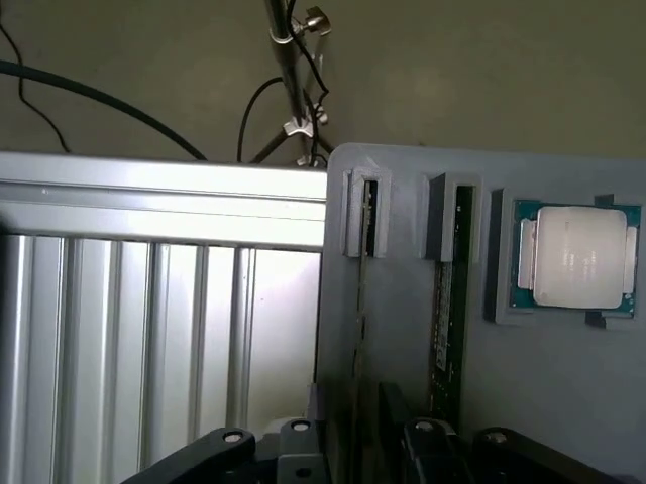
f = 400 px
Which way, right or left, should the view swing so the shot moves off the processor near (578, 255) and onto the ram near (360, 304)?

Left

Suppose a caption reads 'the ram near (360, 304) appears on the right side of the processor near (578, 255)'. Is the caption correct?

No

